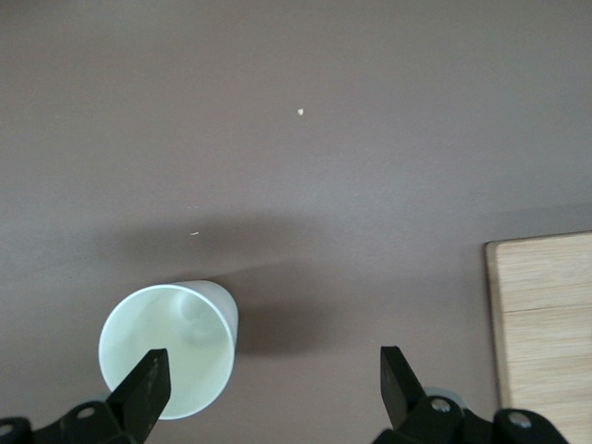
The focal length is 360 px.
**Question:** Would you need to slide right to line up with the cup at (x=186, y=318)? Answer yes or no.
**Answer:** No

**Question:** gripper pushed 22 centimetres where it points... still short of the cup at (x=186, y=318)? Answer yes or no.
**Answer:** No

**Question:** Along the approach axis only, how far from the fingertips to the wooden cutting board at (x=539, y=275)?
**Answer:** Roughly 106 millimetres.

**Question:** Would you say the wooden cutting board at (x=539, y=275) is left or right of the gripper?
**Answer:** From what I can see, right.

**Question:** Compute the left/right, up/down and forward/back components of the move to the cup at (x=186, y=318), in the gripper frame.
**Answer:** It's 76 millimetres to the left, 28 millimetres down and 114 millimetres forward.

